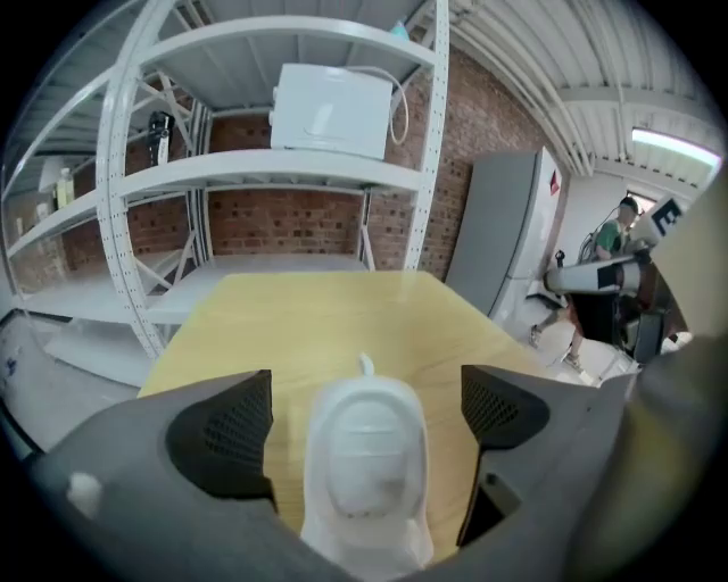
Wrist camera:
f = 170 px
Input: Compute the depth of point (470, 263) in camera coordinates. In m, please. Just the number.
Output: 1.183
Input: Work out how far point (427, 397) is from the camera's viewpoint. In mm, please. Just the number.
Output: 179
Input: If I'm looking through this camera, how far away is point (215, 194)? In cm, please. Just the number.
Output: 70.4
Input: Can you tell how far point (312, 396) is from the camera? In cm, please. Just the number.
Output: 16.8
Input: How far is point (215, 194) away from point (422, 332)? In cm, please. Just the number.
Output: 118.5
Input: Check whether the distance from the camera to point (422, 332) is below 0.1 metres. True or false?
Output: false
